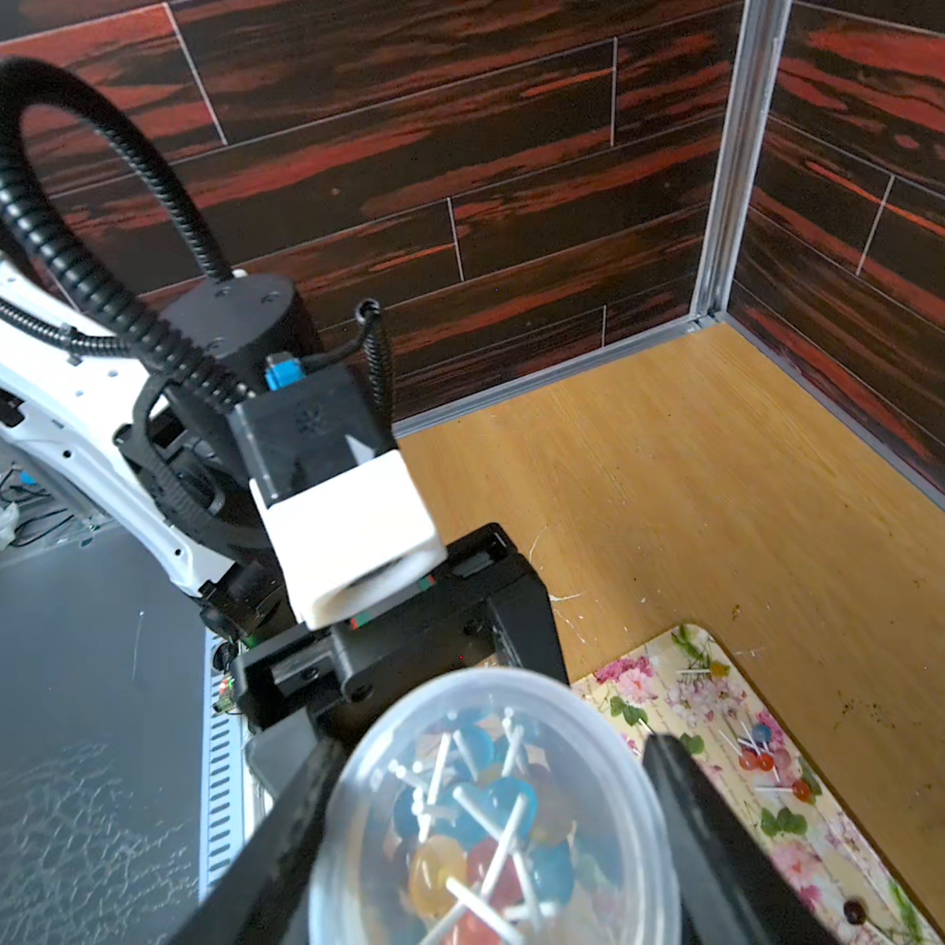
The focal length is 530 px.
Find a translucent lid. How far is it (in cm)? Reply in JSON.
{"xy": [499, 730], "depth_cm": 9.1}
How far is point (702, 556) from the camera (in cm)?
59.7
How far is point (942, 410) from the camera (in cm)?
58.3
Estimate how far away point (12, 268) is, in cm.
31.4
